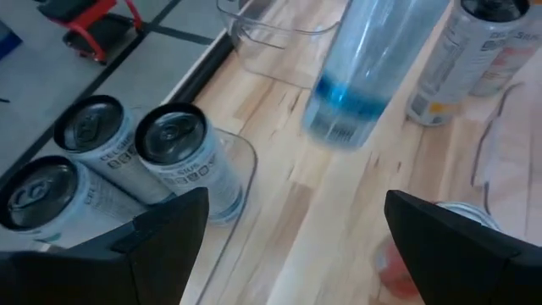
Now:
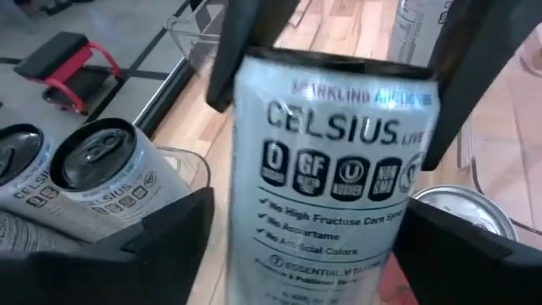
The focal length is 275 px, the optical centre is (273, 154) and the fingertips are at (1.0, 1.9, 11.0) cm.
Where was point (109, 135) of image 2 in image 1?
[183, 118]
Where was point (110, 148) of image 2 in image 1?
[185, 131]
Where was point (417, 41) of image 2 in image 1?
[457, 62]
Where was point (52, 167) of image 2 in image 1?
[136, 140]
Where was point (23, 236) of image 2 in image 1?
[104, 192]
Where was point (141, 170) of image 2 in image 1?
[208, 153]
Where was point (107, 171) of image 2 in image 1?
[184, 151]
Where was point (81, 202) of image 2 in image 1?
[159, 173]
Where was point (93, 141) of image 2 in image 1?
[168, 121]
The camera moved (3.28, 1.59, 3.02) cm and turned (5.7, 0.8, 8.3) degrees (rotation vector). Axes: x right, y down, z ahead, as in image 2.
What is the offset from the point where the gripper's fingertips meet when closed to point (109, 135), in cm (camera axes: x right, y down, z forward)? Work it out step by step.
Same point in image 1: (183, 118)
Lens distortion: small
Without the rotation = (183, 118) rotated by (-5.7, -0.8, -8.3) degrees = (177, 159)
Parallax in x = 177 - 109 = 68 px
Pixels from centre = 177 - 273 = -96 px
Depth = (focal length × move right - pixels from centre × move ahead) / parallax = (275 × 3.28 - (-96) × 3.02) / 68 = (902 - (-289.92)) / 68 = 1191.92 / 68 = 17.5 cm
Right of the camera = (x - centre x) × depth / focal length = (109 - 273) × 17.5 / 275 = -10.4 cm
Down from the camera = (y - centre y) × depth / focal length = (135 - 154) × 17.5 / 275 = -1.2 cm
From the fingertips = (right, down, depth) - fingertips = (-10.4, -1.2, 17.5) - (1.0, 1.9, 11.0) = (-11.4, -3.1, 6.5) cm
Between the fingers? no
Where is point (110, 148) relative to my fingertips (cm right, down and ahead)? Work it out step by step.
Same point in image 1: (185, 131)
Lens distortion: small
Without the rotation = (185, 131) rotated by (-5.7, -0.8, -8.3) degrees = (180, 172)
Parallax in x = 180 - 110 = 70 px
Pixels from centre = 180 - 273 = -93 px
Depth = (focal length × move right - pixels from centre × move ahead) / parallax = (275 × 3.28 - (-93) × 3.02) / 70 = (902 - (-280.86)) / 70 = 1182.86 / 70 = 16.9 cm
Right of the camera = (x - centre x) × depth / focal length = (110 - 273) × 16.9 / 275 = -10.0 cm
Down from the camera = (y - centre y) × depth / focal length = (148 - 154) × 16.9 / 275 = -0.4 cm
From the fingertips = (right, down, depth) - fingertips = (-10.0, -0.4, 16.9) - (1.0, 1.9, 11.0) = (-11.0, -2.3, 5.9) cm
Between the fingers? no
